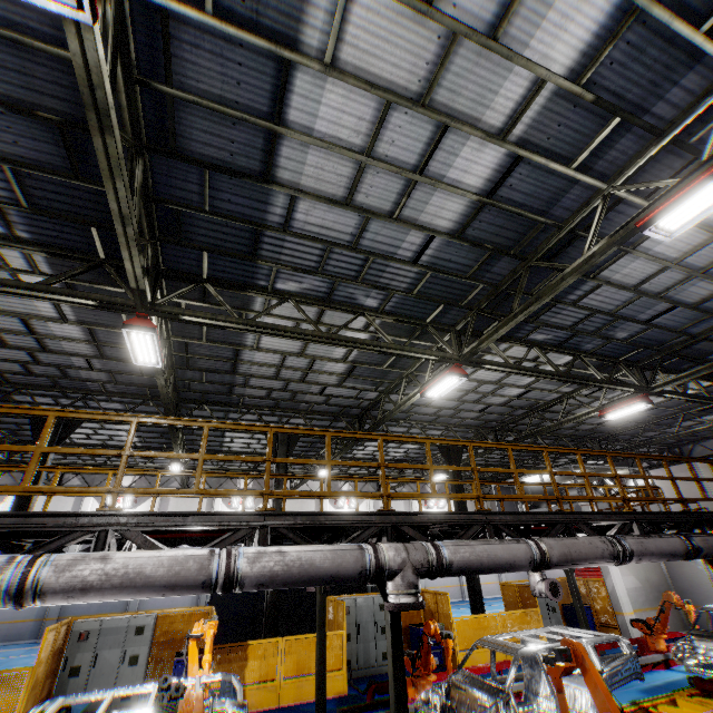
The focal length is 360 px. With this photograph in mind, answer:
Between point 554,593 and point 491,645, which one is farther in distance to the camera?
point 554,593

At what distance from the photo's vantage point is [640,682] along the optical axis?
1045 cm

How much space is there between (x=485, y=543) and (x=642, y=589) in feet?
53.4

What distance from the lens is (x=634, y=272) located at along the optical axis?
27.7 feet

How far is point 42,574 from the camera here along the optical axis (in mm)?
3777

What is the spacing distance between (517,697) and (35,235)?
15746 mm

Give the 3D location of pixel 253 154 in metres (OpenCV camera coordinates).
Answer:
(-1.63, -3.20, 5.64)

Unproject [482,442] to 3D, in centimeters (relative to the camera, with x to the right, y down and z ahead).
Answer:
(262, 179, 738)

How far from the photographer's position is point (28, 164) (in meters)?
5.62

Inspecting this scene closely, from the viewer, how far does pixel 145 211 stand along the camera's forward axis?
21.0ft

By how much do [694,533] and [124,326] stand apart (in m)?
12.8

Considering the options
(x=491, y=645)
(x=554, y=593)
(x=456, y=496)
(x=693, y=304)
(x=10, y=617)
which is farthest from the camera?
(x=10, y=617)

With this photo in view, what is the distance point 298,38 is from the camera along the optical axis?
441 centimetres

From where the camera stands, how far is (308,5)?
4141 mm

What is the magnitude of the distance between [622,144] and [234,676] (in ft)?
36.4

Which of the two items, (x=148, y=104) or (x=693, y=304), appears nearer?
(x=148, y=104)

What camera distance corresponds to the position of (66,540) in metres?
4.38

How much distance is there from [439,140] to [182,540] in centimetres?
754

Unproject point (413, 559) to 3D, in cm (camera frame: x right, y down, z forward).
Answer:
(84, 296, 520)

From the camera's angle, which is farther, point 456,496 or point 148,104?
point 456,496

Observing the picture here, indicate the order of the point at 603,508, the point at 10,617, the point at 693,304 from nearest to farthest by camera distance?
the point at 693,304 → the point at 603,508 → the point at 10,617

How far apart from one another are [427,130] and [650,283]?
7.26 m

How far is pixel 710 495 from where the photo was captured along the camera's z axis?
21906 mm
